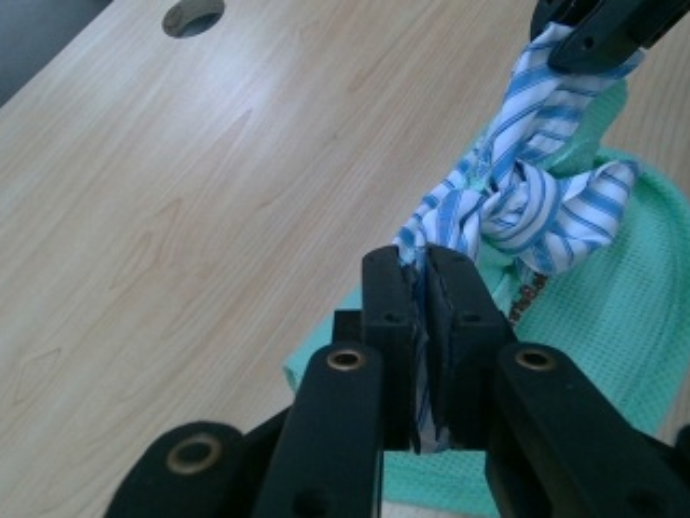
What's the length of the vector from the striped cloth at (447, 232) to the knot at (520, 203)? Tell me briefly.
=> About 0.024 meters.
From this vantage point, how far off is the striped cloth at (447, 232)? Answer in a sentence.
=> It's about 0.106 meters away.
What's the z-distance of the spot at (111, 121) from the camera? Tell me briefly.
=> 0.312 meters or so.
Tell me how far into the scene the knot at (520, 203) sits, measured from the camera. Tell me briefly.
=> Close to 0.115 meters.
What's the camera's distance to the spot at (29, 57)? Tell me briefly.
=> About 1.299 meters.
the depth at the spot at (363, 249)? Tell me briefly.
=> Estimated at 0.231 meters.
In this picture, how far from the camera is the spot at (59, 100)? Tell me briefly.
=> Depth: 0.332 meters.
Estimate depth: the spot at (233, 39). Answer in a sentence.
=> Its depth is about 0.324 meters.
